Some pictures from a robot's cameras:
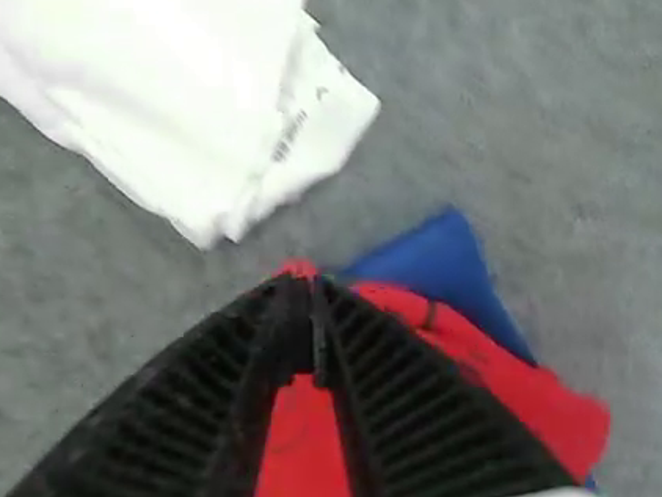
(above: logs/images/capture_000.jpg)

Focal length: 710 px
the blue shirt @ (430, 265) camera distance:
299 mm
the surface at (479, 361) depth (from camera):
289 mm
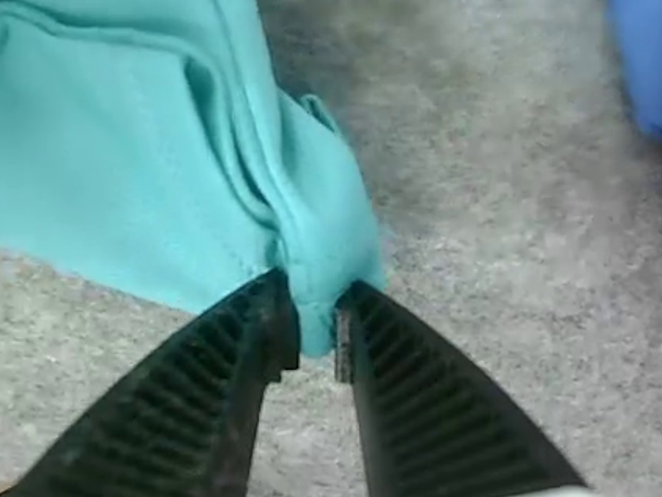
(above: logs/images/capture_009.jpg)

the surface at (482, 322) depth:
171 mm
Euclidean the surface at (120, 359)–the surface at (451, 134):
104 mm
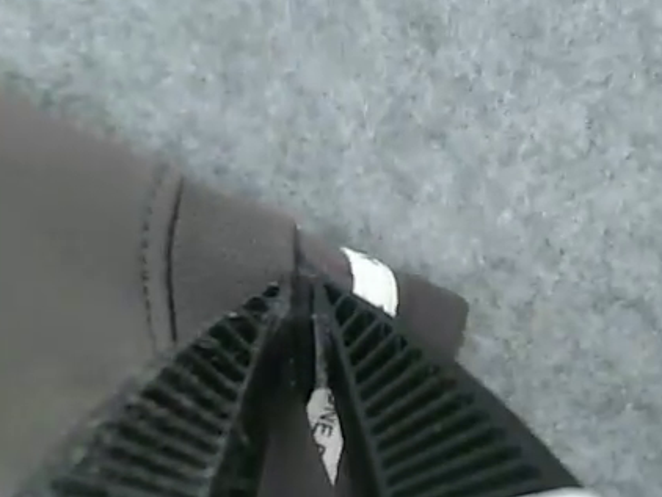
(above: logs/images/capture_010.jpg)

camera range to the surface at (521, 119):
139 mm
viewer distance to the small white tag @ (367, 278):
131 mm
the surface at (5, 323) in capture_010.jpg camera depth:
128 mm
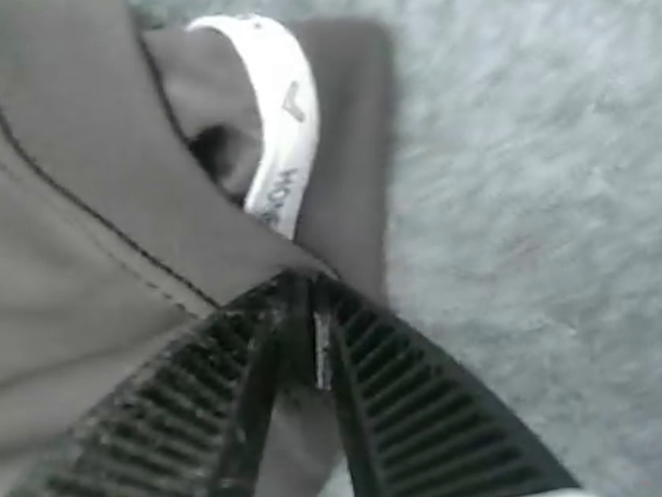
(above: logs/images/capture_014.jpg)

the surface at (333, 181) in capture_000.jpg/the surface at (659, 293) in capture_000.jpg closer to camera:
the surface at (333, 181) in capture_000.jpg
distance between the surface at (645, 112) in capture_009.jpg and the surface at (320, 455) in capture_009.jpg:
127 mm
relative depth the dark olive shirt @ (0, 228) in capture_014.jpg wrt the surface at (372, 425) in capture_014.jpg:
25 mm
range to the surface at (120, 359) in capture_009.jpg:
187 mm
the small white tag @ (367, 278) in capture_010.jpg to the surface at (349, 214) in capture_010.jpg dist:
14 mm
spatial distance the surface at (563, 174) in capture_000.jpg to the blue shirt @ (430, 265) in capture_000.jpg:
94 mm
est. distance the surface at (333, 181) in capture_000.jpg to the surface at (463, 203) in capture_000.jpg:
65 mm
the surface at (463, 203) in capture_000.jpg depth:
325 mm
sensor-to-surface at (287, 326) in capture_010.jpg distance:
125 mm
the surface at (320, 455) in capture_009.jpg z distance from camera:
200 mm
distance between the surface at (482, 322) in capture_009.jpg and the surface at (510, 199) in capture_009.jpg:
34 mm
